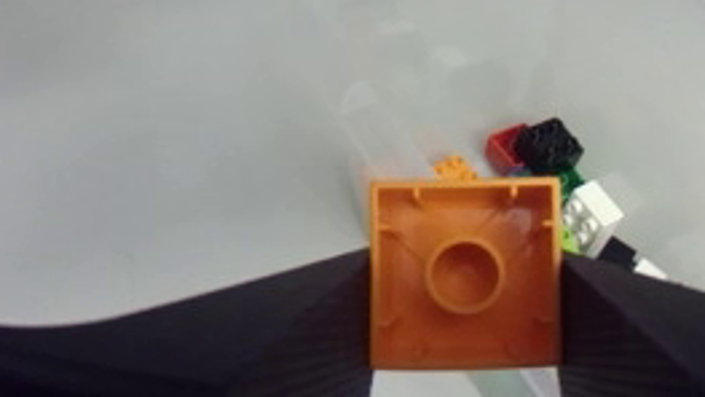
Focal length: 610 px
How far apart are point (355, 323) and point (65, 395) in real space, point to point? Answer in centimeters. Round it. 5 centimeters
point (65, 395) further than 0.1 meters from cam no
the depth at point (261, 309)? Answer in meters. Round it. 0.07 meters
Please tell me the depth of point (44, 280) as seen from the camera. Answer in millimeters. 369 millimeters
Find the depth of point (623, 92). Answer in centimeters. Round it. 32 centimeters
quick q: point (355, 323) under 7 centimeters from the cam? no
